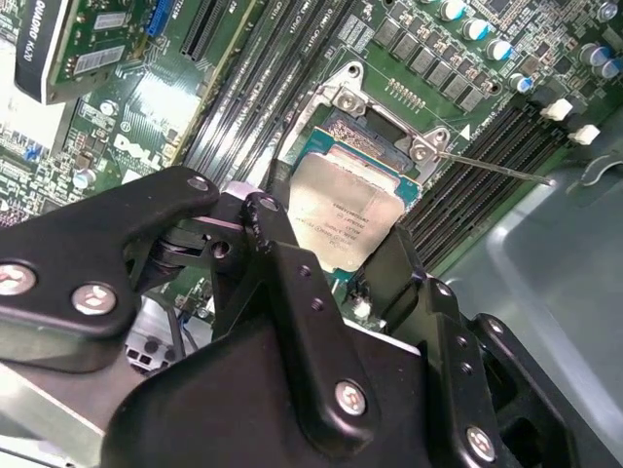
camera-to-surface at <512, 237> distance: 8 in
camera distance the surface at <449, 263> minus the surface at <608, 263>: 3 in
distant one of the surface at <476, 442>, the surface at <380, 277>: the surface at <380, 277>
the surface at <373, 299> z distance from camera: 6 in
